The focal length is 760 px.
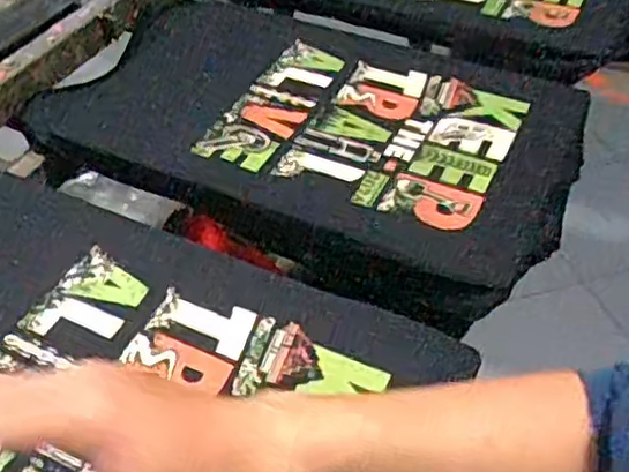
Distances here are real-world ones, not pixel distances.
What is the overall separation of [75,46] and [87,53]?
0.02 meters

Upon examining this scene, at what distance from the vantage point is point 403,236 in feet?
2.88

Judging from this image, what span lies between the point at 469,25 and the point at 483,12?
3.6cm

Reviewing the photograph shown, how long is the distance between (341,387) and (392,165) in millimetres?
317

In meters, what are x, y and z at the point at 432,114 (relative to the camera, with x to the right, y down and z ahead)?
(0.153, -0.158, 1.010)

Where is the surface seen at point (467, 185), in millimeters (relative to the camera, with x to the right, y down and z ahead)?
(182, -60, 921)

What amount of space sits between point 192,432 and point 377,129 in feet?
2.27

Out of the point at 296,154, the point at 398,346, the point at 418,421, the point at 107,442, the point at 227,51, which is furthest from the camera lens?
the point at 227,51

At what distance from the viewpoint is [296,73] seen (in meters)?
1.07

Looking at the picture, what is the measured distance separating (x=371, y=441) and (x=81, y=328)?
43.1 centimetres

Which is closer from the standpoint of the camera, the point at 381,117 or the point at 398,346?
the point at 398,346

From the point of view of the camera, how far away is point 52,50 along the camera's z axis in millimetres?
1033

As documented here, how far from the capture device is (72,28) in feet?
3.51

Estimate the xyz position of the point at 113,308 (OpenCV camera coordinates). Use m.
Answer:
(-0.202, 0.073, 0.756)

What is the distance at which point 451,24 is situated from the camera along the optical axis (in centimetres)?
119.9

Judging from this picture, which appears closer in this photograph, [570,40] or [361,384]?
[361,384]

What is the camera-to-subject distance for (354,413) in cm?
40.1

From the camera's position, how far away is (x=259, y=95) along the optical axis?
1027 millimetres

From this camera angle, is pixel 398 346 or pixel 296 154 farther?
pixel 296 154

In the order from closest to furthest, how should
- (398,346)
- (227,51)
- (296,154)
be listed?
(398,346) < (296,154) < (227,51)

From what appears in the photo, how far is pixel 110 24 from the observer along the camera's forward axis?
1112mm

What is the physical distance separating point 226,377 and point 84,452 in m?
0.40

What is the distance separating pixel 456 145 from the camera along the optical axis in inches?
37.77
